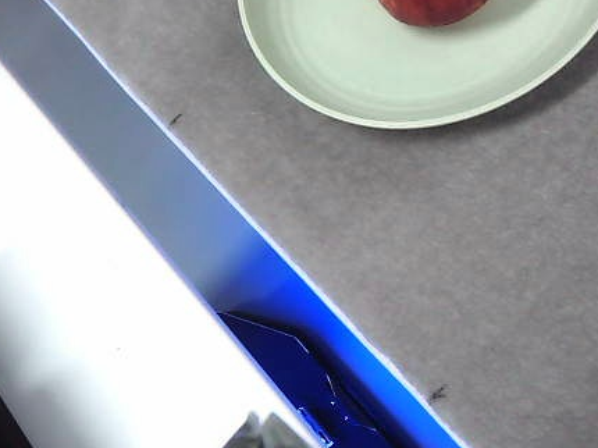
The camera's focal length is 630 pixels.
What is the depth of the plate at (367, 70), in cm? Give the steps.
Actual size ≈ 16.0 cm
Edges: (256, 54), (575, 54)
Size in the image = 575 - 256 = 319 px
Depth = focal length * actual size / size in the image = 630 * 16.0 / 319 = 31.6 cm
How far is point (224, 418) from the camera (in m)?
0.329
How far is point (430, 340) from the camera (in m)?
0.310
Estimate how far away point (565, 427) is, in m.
0.285
